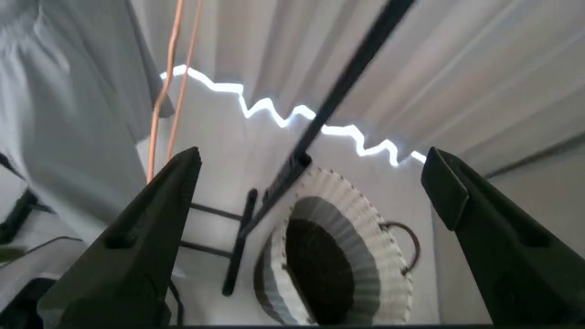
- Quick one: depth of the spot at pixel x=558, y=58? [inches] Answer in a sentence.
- From the viewpoint of this photo, the spot at pixel x=558, y=58 is 37.2 inches away.
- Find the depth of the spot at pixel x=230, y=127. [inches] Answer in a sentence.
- The distance between the lens and the spot at pixel x=230, y=127 is 52.4 inches.
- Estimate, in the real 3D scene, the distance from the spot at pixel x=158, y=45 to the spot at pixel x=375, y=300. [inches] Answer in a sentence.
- Between the spot at pixel x=158, y=45 and the spot at pixel x=375, y=300, the distance is 49.1 inches.
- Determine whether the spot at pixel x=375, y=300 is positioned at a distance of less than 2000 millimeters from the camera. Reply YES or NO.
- YES
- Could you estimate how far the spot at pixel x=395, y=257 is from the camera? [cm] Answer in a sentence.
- The camera is separated from the spot at pixel x=395, y=257 by 83.5 centimeters.
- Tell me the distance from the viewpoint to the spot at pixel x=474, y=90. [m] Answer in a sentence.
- Measured from the camera, the spot at pixel x=474, y=90 is 1.125 meters away.
